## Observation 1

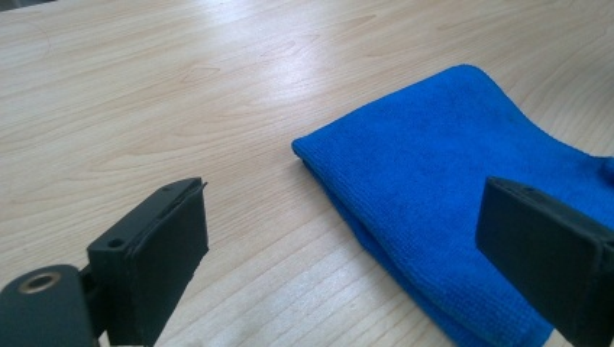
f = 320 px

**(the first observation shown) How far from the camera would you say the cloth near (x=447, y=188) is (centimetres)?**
16.9 centimeters

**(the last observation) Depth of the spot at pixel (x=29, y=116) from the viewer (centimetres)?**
21.2 centimeters

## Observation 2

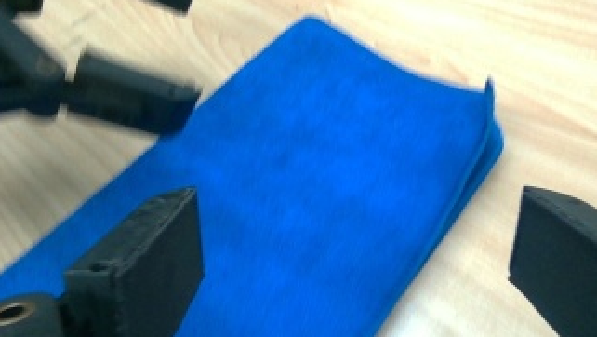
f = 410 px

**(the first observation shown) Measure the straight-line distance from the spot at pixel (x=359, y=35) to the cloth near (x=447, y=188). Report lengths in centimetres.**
18.6 centimeters

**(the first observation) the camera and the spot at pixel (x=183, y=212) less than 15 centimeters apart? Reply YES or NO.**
YES

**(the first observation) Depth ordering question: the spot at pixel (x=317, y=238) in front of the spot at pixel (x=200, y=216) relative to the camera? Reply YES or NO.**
NO

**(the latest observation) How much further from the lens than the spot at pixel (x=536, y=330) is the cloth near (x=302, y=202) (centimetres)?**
4.5 centimeters

